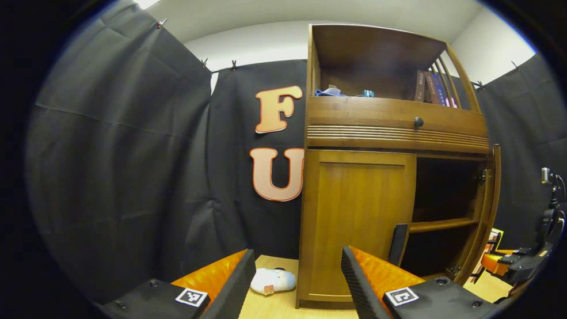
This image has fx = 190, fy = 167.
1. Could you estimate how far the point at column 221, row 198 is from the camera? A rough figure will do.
104 centimetres.
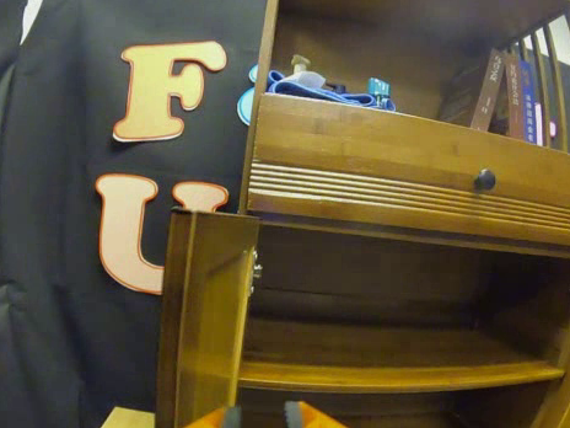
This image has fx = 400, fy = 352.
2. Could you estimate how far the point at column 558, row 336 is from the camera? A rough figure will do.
54 centimetres.
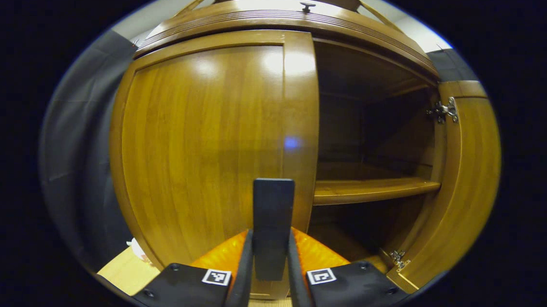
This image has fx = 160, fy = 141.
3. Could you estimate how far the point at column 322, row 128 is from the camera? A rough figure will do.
47 centimetres.
